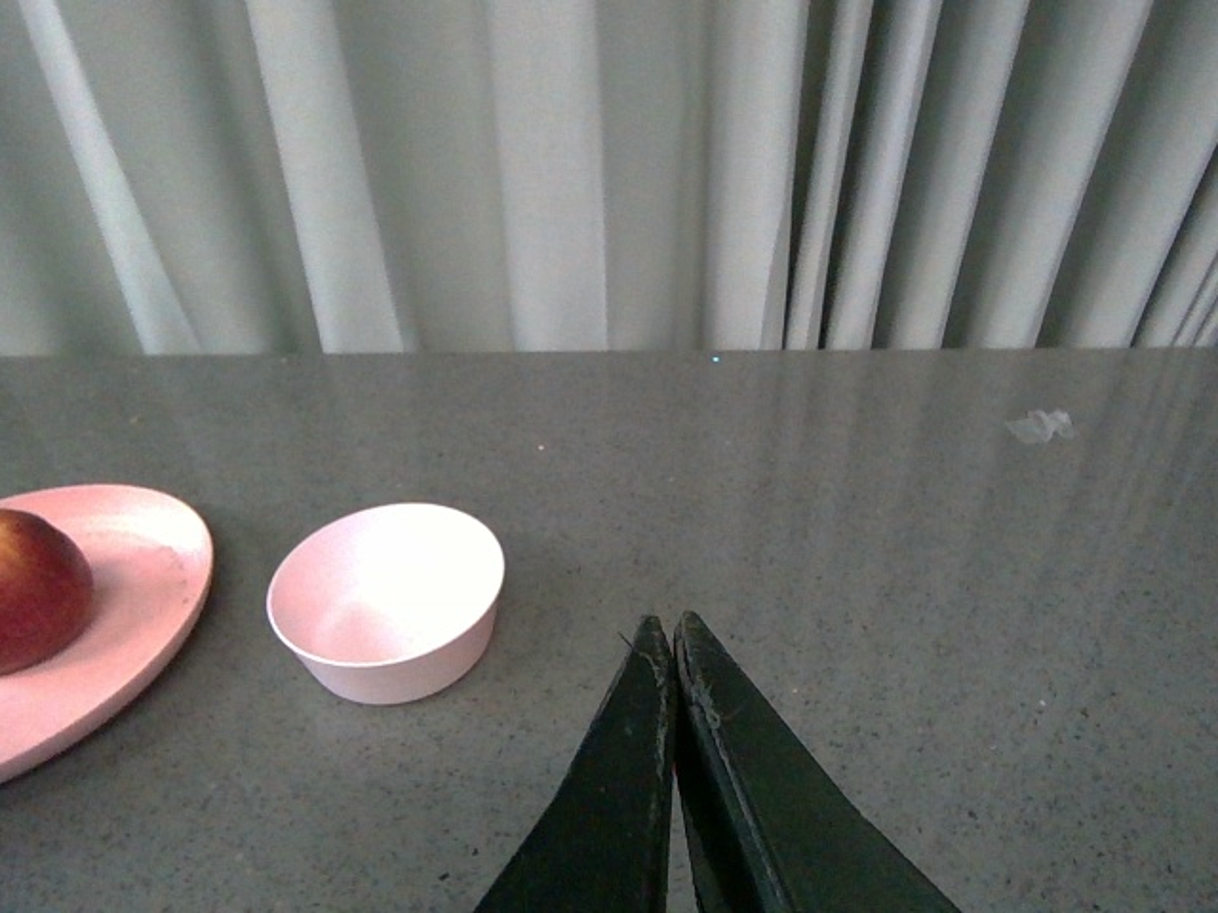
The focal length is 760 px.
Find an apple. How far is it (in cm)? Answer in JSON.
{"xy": [44, 565], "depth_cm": 38.1}
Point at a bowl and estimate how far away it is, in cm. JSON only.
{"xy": [383, 600], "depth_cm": 42.8}
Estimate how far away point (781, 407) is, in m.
0.628
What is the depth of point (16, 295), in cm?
69.9
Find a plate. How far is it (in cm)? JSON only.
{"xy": [145, 543], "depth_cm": 46.9}
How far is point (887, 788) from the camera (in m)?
0.334
